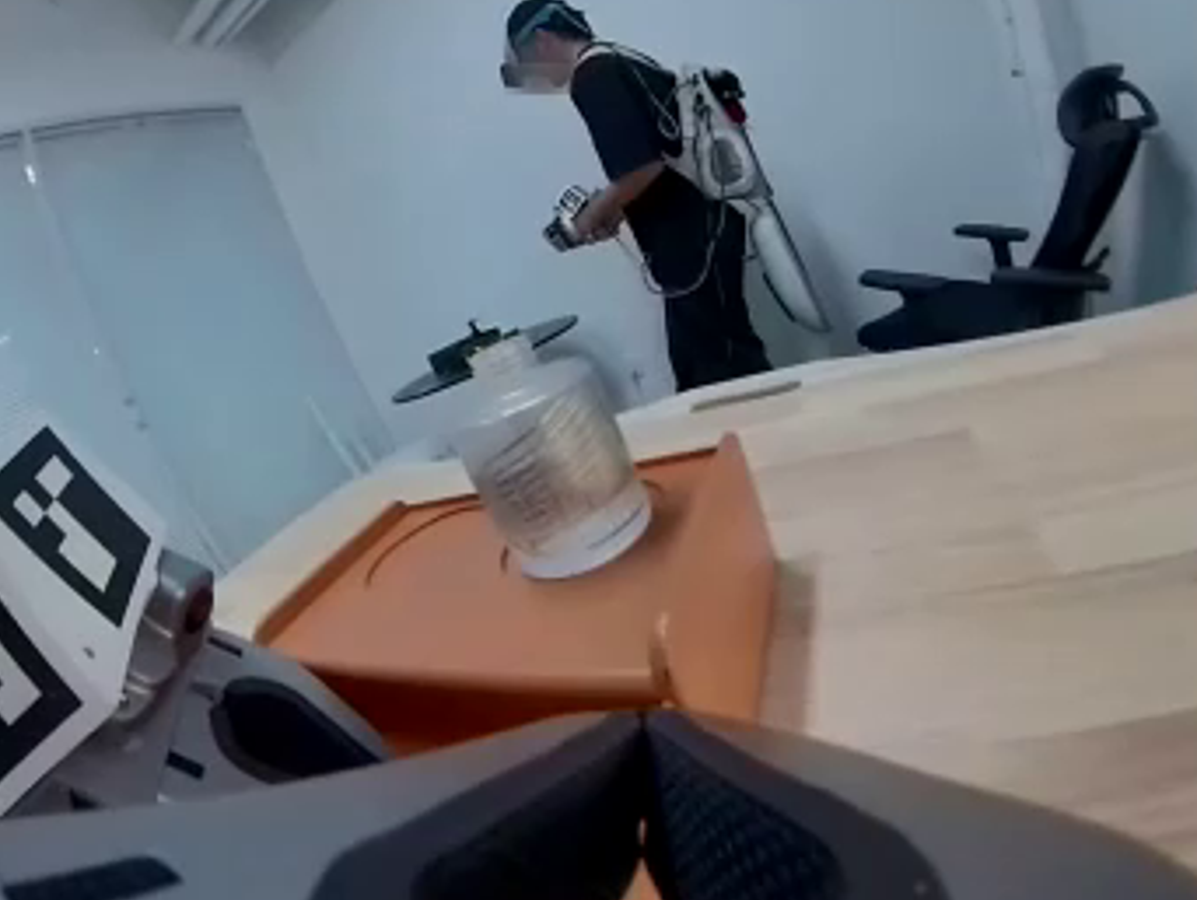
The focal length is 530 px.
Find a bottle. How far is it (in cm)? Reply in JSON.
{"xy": [544, 453], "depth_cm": 19.7}
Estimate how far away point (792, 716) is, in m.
0.19
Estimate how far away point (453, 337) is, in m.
2.35
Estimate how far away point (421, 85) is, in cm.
187.6
